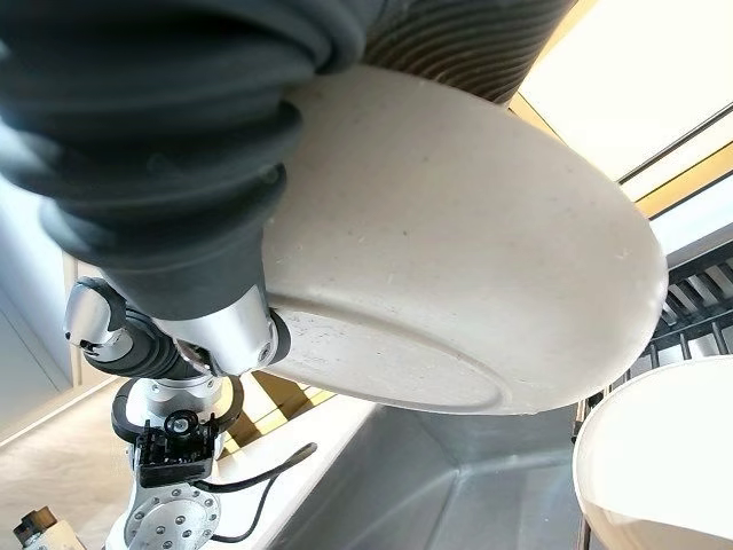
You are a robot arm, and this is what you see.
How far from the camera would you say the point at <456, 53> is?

3.1 in

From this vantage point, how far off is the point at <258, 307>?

4.2 in

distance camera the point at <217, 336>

4.3 in

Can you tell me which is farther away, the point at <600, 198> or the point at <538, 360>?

The point at <538, 360>

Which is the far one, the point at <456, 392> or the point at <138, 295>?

The point at <456, 392>

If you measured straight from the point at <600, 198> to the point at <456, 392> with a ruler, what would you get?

4.6 in

